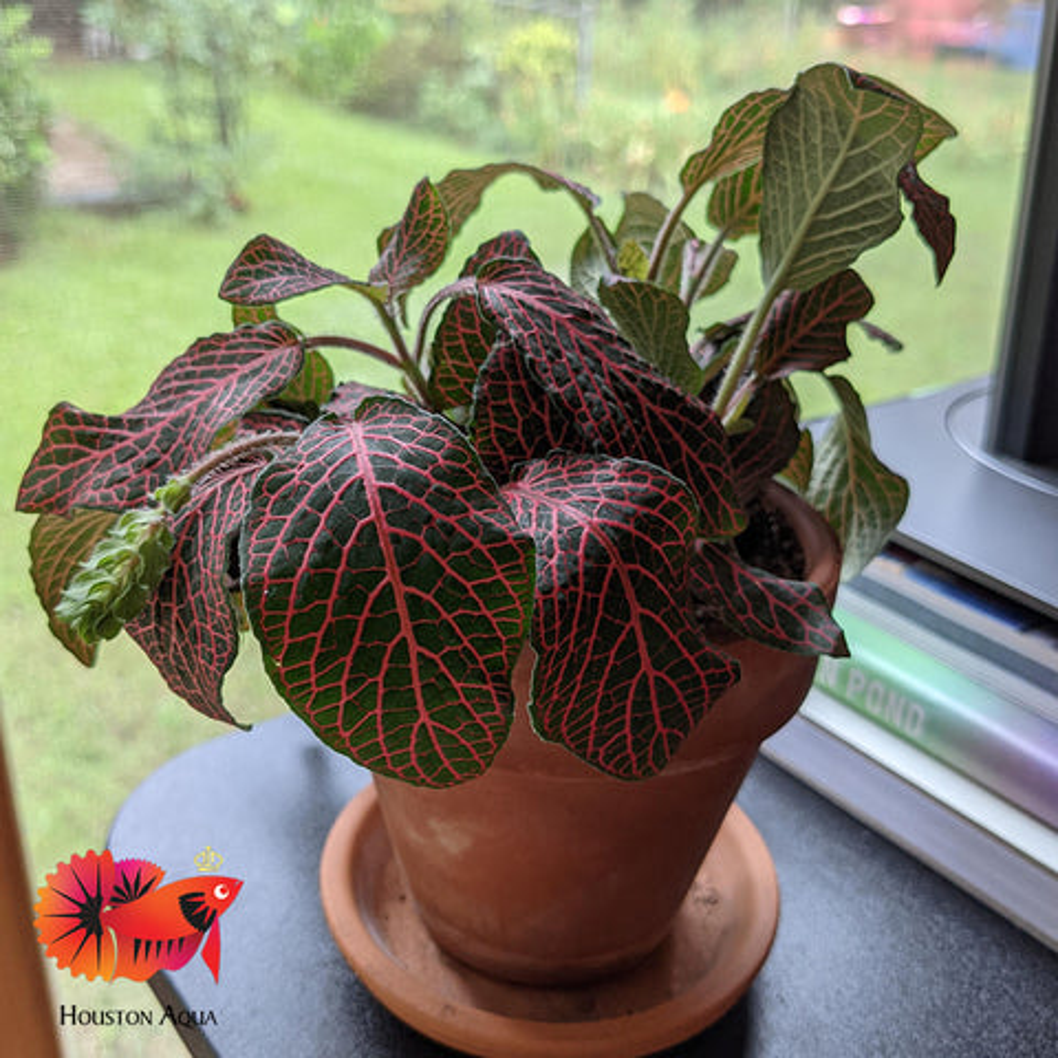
### how far is it the potted plant seen at (523, 514) to the plant stem seen at (746, 351)
Round it.
approx. 14 cm

### From this vantage point, how far off is the red-veined leaf seen at (391, 594)? Round it.
approx. 45 cm

### Estimate the true distance between the red-veined leaf seen at (391, 594) and the terracotta pot seen at (591, 829). Round it.
approx. 14 cm

